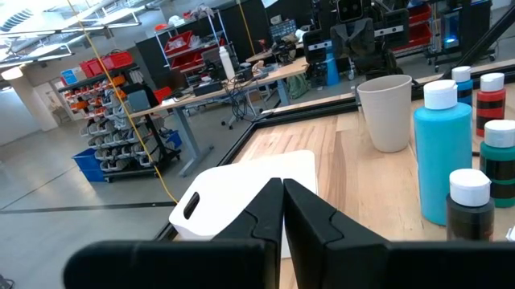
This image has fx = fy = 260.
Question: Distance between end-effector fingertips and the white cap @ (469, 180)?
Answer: 18.9cm

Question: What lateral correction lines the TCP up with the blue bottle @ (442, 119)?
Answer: 16.3cm right

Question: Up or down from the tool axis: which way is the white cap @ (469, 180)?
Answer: Down

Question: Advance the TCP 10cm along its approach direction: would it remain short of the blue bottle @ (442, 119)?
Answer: Yes

